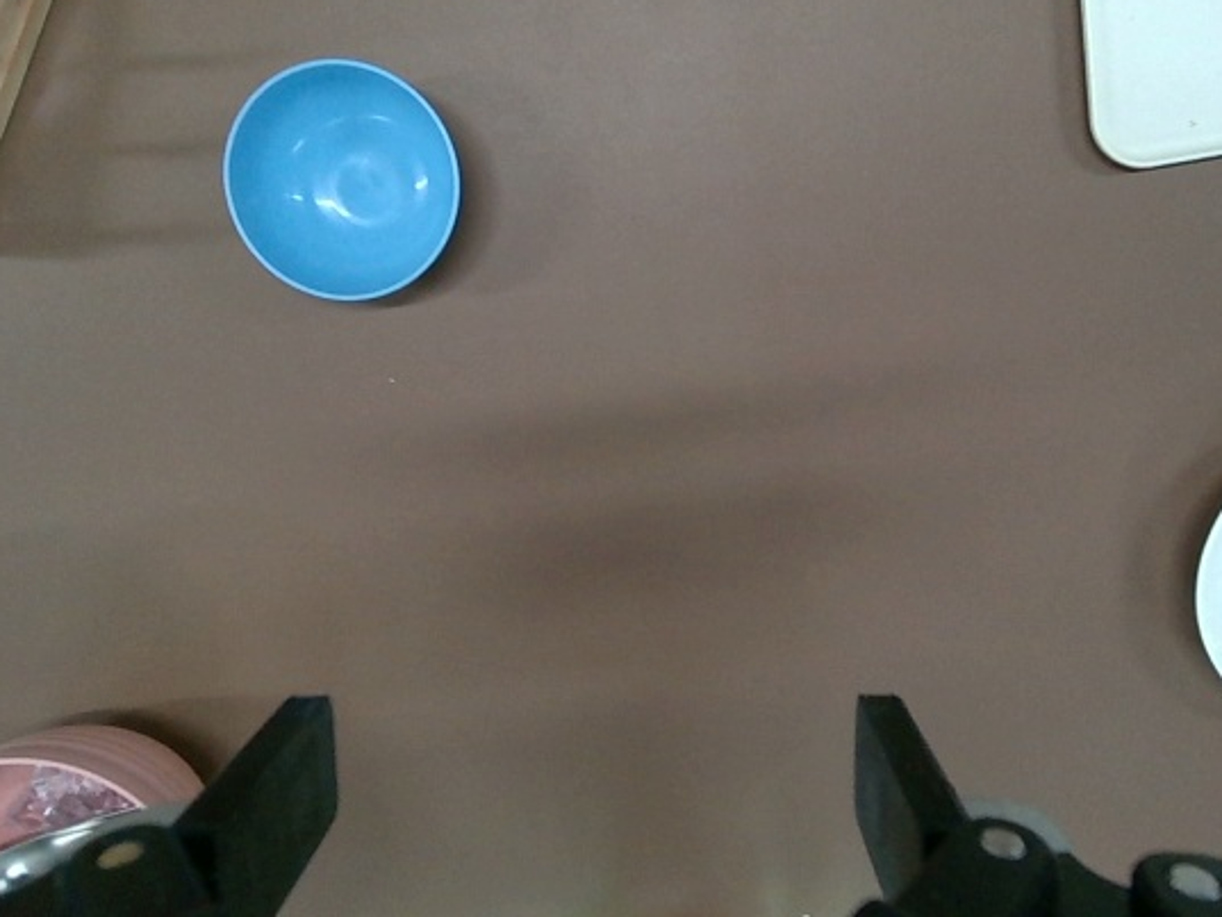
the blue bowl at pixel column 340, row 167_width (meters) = 0.134
